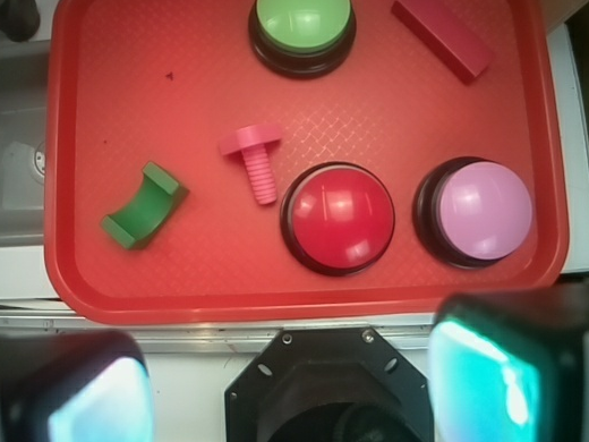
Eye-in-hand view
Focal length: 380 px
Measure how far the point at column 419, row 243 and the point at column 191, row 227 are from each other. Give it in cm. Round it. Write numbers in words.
Eighteen centimetres.

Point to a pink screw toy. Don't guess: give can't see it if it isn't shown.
column 255, row 158

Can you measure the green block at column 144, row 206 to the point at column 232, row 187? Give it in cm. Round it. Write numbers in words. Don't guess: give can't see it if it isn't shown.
Seven centimetres.

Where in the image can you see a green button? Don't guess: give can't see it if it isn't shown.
column 301, row 13

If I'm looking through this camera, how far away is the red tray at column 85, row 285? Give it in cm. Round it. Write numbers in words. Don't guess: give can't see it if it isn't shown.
Twenty-nine centimetres.

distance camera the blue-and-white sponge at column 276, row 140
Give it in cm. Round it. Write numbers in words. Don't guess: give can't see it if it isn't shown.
can't see it

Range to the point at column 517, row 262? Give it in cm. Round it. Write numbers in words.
Thirty centimetres.

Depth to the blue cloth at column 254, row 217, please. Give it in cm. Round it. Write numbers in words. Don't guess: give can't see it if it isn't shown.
can't see it

